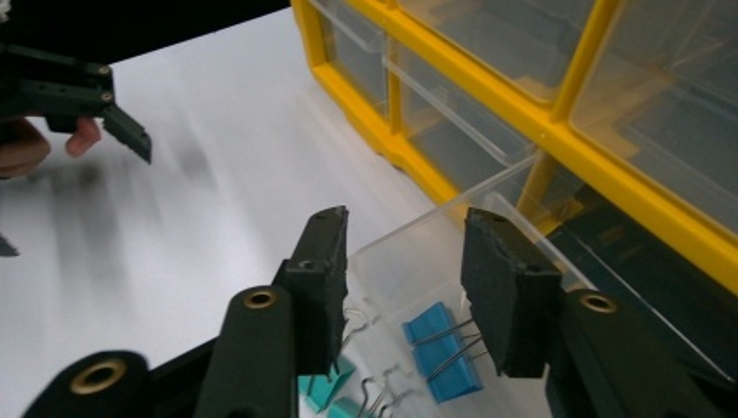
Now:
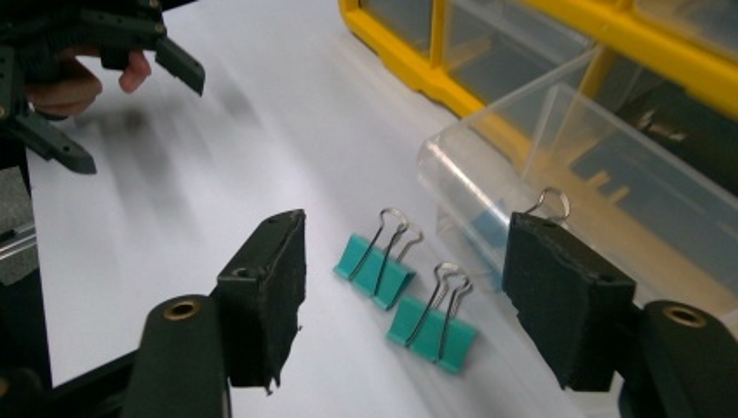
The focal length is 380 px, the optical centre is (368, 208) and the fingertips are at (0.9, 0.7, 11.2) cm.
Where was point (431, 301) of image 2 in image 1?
[362, 409]
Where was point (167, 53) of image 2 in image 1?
[114, 123]
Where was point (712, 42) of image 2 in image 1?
[642, 171]
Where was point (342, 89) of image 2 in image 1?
[303, 149]
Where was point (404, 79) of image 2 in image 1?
[367, 140]
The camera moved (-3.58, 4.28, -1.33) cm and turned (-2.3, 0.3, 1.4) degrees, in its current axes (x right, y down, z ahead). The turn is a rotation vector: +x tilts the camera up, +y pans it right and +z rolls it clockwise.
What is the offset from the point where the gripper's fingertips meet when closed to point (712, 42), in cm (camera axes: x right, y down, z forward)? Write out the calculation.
Match in image 1: (642, 171)
Lens distortion: small
Corrected for the turn = (642, 171) rotated by (2.3, -0.3, -1.4) degrees = (639, 149)
Parallax in y = 149 - 42 = 107 px
Pixels from centre = 149 - 208 = -59 px
Depth = (focal length * move down - pixels from centre * move ahead) / parallax = (380 * 4.28 - (-59) * (-1.33)) / 107 = (1626.4 - 78.47) / 107 = 1547.93 / 107 = 14.5 cm
Right of the camera = (x - centre x) * depth / focal length = (712 - 368) * 14.5 / 380 = 13.1 cm
Down from the camera = (y - centre y) * depth / focal length = (42 - 208) * 14.5 / 380 = -6.3 cm
Offset = (right, down, depth) - fingertips = (13.1, -6.3, 14.5) - (0.9, 0.7, 11.2) = (12.2, -7.0, 3.3) cm
Would the fingertips close on that exact spot? no
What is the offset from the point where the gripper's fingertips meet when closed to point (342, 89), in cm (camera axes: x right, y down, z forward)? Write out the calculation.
Match in image 1: (303, 149)
Lens distortion: small
Corrected for the turn = (303, 149) rotated by (2.3, -0.3, -1.4) degrees = (299, 135)
Parallax in y = 135 - 89 = 46 px
Pixels from centre = 135 - 208 = -73 px
Depth = (focal length * move down - pixels from centre * move ahead) / parallax = (380 * 4.28 - (-73) * (-1.33)) / 46 = (1626.4 - 97.09) / 46 = 1529.31 / 46 = 33.2 cm
Right of the camera = (x - centre x) * depth / focal length = (342 - 368) * 33.2 / 380 = -2.3 cm
Down from the camera = (y - centre y) * depth / focal length = (89 - 208) * 33.2 / 380 = -10.4 cm
Offset = (right, down, depth) - fingertips = (-2.3, -10.4, 33.2) - (0.9, 0.7, 11.2) = (-3.2, -11.1, 22.0) cm
Would the fingertips close on that exact spot? no
